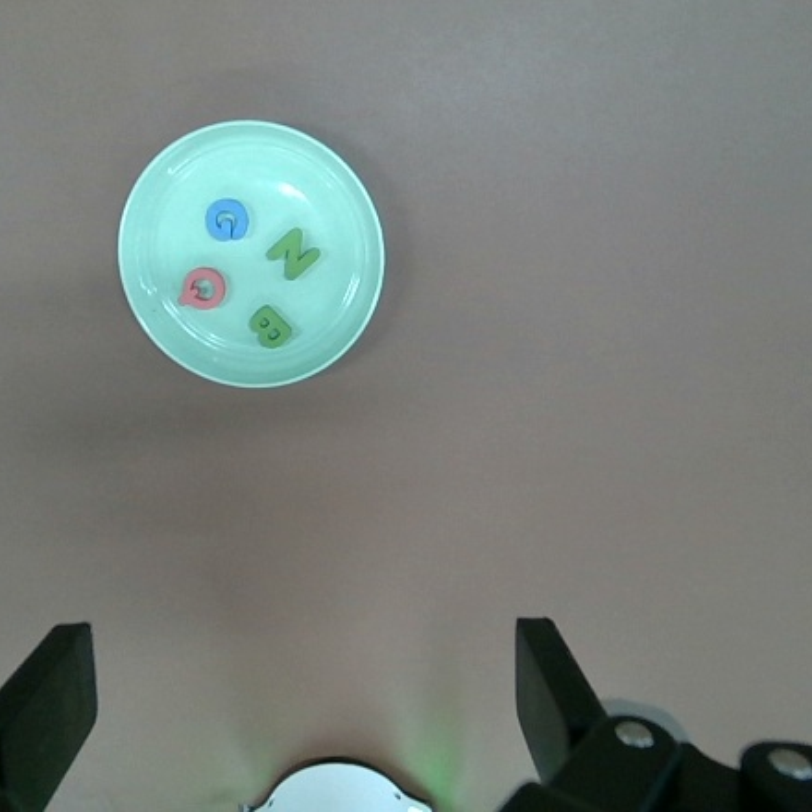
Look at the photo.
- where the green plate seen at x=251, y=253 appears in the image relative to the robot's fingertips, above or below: above
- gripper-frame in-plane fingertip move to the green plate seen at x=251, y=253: 63 mm left, 105 mm up
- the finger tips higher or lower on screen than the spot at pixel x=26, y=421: lower
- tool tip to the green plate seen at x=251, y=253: 421 mm
